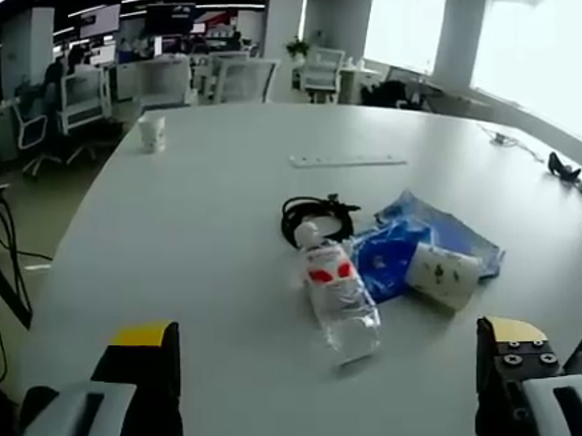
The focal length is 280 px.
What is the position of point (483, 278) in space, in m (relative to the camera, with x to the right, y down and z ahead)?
(0.277, 0.092, 0.335)

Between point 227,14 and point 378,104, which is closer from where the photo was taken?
point 378,104

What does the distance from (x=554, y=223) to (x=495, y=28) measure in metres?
2.639

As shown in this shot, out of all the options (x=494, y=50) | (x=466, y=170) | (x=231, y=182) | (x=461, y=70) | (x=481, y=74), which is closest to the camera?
(x=231, y=182)

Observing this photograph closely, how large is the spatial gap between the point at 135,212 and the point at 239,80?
4.819ft

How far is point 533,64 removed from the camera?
4.955ft

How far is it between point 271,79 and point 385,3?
3.205m

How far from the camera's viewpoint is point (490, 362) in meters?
0.068

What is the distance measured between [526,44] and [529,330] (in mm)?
2926

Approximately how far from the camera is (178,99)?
2.097 metres

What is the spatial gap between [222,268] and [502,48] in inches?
119.45

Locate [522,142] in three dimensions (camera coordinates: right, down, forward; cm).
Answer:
(128.0, -41.6, 114.3)

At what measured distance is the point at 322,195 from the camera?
506 millimetres

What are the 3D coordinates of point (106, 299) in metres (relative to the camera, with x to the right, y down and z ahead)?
(-0.227, 0.100, 0.281)

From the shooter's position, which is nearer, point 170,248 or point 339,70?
point 170,248

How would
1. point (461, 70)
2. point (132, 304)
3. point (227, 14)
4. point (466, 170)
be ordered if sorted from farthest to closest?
point (227, 14) → point (461, 70) → point (466, 170) → point (132, 304)

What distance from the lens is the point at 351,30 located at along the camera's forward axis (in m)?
4.115

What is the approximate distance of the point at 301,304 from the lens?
30.7 cm

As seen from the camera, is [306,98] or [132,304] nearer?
[132,304]

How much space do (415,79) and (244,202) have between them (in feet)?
9.344

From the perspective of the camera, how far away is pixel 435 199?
52.3cm

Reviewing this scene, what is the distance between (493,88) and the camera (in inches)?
79.68

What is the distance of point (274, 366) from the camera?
0.243 metres
